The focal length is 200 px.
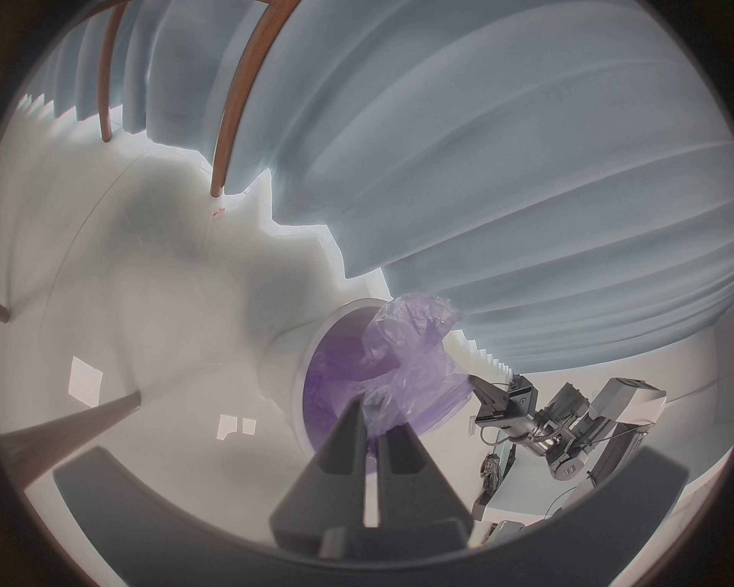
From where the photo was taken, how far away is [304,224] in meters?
0.432

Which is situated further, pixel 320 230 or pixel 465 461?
pixel 465 461

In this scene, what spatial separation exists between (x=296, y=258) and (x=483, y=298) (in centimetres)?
53.4

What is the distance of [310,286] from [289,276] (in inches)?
2.17

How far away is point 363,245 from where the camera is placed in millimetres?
414

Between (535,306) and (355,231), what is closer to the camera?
(355,231)

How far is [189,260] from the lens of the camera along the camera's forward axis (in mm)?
282

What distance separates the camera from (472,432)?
926mm

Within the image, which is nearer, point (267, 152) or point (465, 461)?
point (267, 152)

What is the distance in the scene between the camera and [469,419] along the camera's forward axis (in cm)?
91.5

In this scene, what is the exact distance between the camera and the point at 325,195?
13.80 inches

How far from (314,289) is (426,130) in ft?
1.265

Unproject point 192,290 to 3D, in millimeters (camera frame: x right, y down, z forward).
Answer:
(-311, -9, 278)

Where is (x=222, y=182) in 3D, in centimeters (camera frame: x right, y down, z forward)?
(-28.4, -22.1, 29.9)

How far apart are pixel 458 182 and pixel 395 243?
6.11 inches

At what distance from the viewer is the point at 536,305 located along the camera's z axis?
22.25 inches

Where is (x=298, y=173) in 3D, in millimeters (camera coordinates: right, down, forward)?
(-109, -192, 271)

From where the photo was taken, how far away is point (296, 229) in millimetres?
454

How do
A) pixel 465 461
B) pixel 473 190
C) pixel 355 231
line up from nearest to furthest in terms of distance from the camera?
pixel 473 190 → pixel 355 231 → pixel 465 461

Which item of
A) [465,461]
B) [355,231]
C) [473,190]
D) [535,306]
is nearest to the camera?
[473,190]

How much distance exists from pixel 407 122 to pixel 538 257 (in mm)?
340

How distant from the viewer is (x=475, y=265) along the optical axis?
40.1cm

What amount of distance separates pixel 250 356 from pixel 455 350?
0.888m
